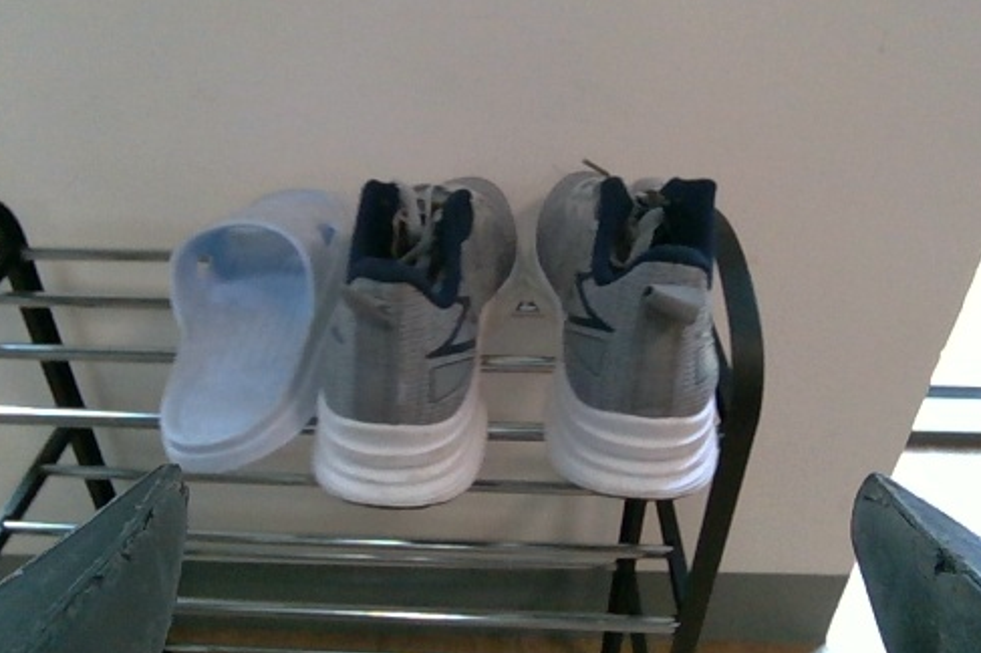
### Looking at the image, is the pale blue slide situated on the gripper's left or right?
Options: right | left
left

### Along the line the hand is pointing, how far ahead of the fingertips does the pale blue slide lie?
Options: 25.9 cm | 52.0 cm | 12.9 cm
25.9 cm

